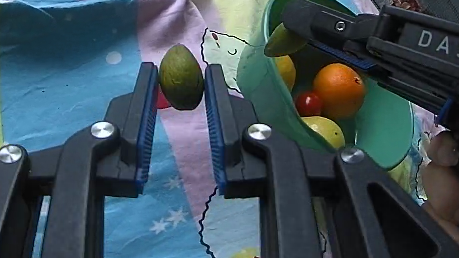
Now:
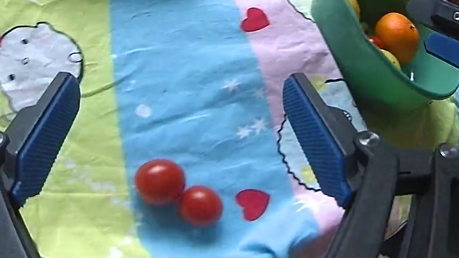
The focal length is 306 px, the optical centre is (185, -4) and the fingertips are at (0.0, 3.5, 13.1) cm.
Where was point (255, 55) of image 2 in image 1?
[169, 138]
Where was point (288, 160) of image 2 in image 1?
[213, 250]
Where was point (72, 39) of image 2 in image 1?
out of view
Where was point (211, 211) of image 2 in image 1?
out of view
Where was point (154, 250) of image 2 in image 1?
out of view
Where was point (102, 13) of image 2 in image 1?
out of view
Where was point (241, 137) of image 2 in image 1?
[156, 232]
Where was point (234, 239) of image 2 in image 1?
out of view
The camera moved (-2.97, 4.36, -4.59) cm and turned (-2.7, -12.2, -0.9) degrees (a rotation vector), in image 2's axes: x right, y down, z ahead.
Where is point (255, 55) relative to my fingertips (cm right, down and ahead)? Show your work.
Same point in image 1: (169, 138)
Lens distortion: too large to triangulate
Depth ≈ 25.5 cm
Right of the camera ≈ 6.1 cm
Down from the camera ≈ 5.1 cm
From the fingertips = (right, down, depth) − fingertips = (6.1, 5.1, 25.5) − (0.0, 3.5, 13.1) = (6.1, 1.6, 12.4) cm
If I closed now, would that point be between the fingertips? no
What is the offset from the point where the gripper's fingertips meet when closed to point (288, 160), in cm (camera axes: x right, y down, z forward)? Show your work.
Same point in image 1: (213, 250)
Lens distortion: too large to triangulate
Depth ≈ 20.7 cm
Right of the camera ≈ 8.2 cm
Down from the camera ≈ 13.0 cm
From the fingertips = (right, down, depth) − fingertips = (8.2, 13.0, 20.7) − (0.0, 3.5, 13.1) = (8.2, 9.5, 7.6) cm
If I closed now, would that point be between the fingertips? no
